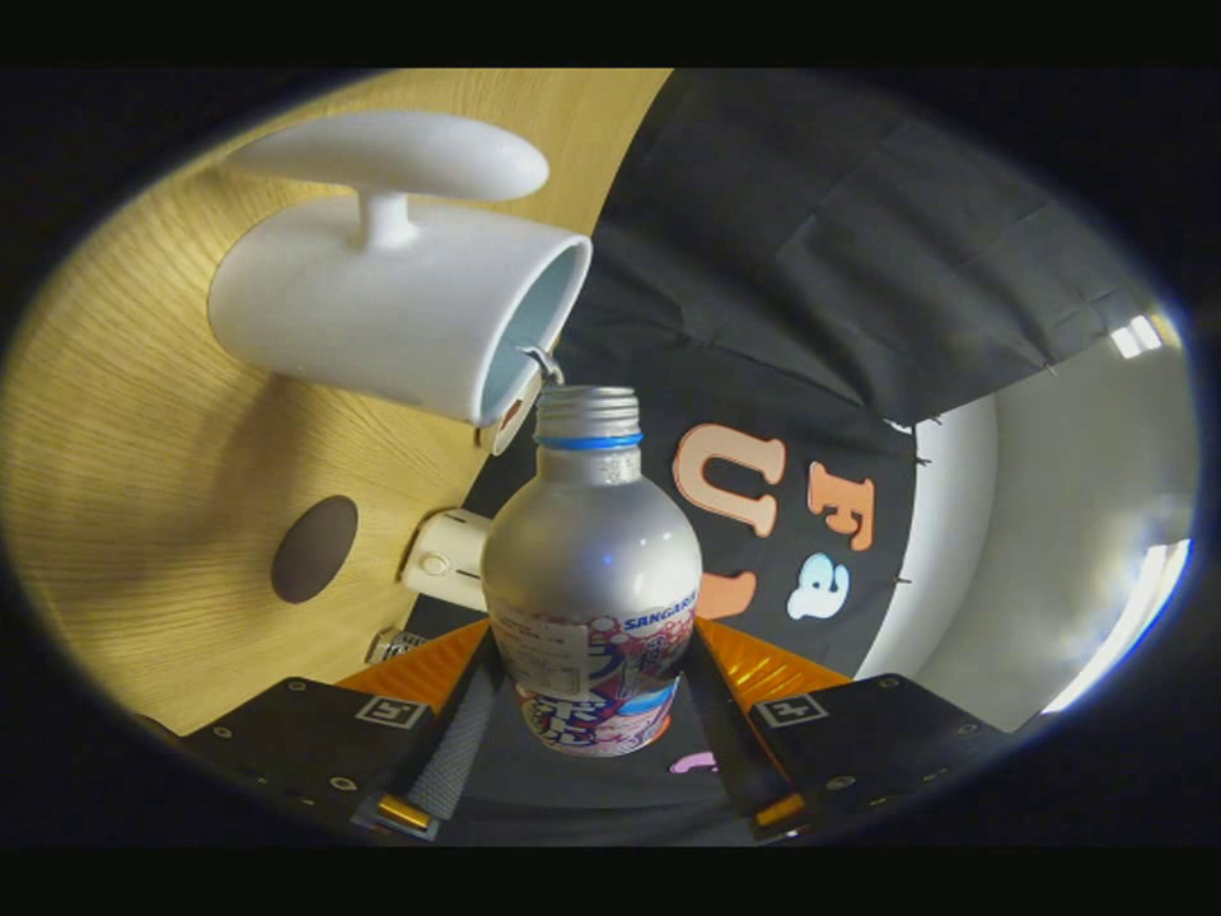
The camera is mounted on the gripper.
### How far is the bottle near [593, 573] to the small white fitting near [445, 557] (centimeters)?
46.4 cm

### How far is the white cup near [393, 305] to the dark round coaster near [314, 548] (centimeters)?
24.2 cm

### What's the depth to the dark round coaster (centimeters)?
24.4 cm

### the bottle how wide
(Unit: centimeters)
5.8 cm

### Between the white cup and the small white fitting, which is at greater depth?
the small white fitting

